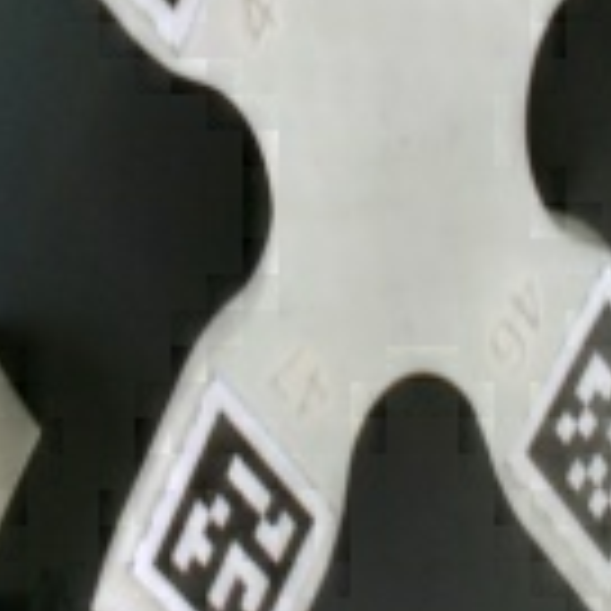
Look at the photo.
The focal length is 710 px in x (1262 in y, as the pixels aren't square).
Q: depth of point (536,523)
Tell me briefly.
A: Around 0.121 metres.
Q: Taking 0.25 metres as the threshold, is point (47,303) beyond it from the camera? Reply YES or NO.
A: NO
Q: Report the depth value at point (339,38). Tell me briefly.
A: Depth: 0.106 metres.
